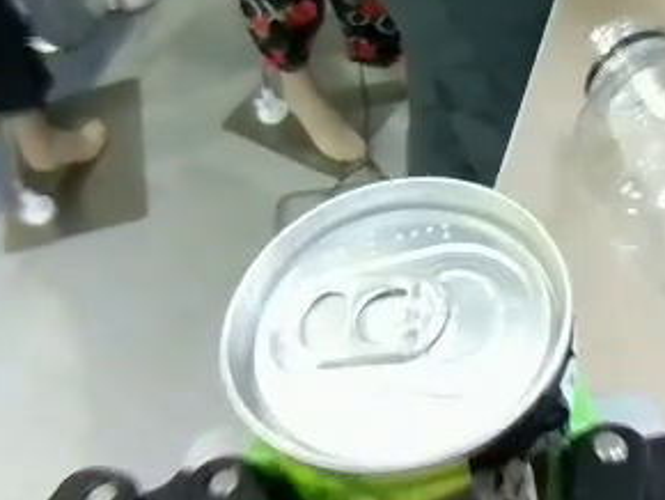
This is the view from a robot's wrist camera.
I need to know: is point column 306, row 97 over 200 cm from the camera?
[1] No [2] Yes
[1] No

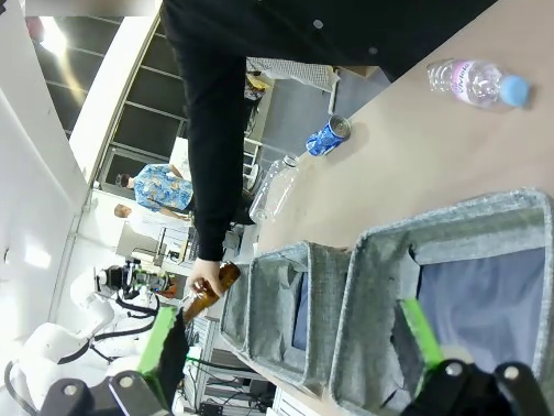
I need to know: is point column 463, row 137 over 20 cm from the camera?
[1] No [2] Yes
[2] Yes

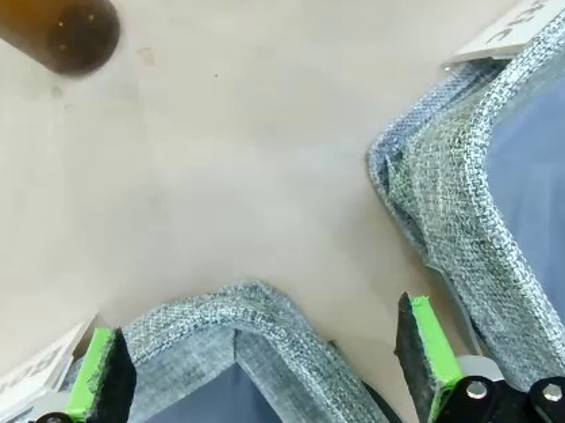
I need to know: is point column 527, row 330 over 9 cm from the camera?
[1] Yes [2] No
[1] Yes

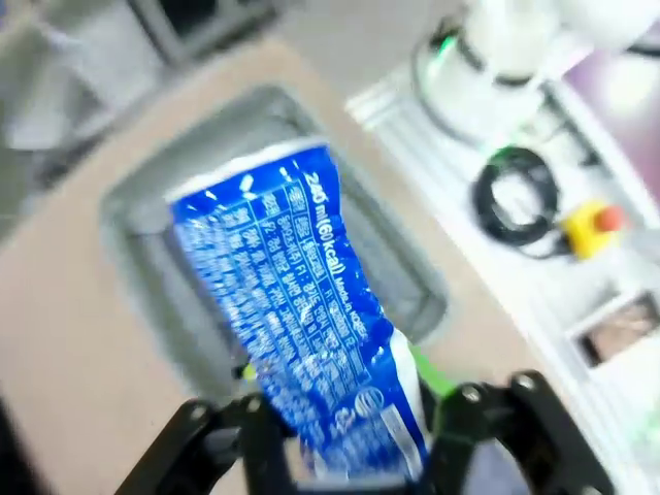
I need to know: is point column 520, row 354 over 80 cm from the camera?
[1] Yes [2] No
[2] No

